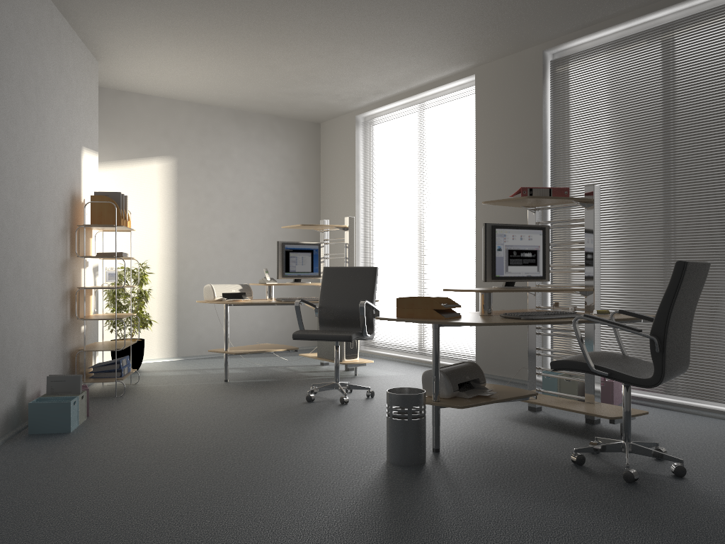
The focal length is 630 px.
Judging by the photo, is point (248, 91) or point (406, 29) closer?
point (406, 29)

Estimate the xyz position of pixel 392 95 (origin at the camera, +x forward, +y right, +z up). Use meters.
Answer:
(7.09, 0.34, 1.99)

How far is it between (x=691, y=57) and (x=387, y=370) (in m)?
3.79

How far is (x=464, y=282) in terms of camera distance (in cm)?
648

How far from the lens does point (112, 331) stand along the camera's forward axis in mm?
6798

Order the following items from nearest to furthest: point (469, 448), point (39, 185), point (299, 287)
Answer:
1. point (469, 448)
2. point (39, 185)
3. point (299, 287)

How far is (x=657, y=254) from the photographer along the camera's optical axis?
472cm

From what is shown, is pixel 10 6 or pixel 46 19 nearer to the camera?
pixel 10 6

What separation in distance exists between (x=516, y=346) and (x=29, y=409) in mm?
3911

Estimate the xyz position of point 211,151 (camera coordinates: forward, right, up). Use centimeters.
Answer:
(747, -180, 144)

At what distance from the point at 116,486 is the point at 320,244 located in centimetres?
381

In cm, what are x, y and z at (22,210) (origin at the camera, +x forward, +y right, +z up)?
(403, -219, 39)

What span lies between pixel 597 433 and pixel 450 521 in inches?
69.5

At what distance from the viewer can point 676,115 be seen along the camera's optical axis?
459 cm

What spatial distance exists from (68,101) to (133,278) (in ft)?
7.08

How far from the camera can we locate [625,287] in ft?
16.1

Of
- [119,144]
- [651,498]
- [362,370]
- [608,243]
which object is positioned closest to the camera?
[651,498]

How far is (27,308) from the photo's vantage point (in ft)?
13.6

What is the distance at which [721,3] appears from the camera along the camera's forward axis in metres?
4.35

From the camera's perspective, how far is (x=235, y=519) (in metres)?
2.53

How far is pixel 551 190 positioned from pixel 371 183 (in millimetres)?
3762

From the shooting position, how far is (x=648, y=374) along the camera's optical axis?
3065 millimetres

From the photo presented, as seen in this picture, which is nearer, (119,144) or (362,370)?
(362,370)
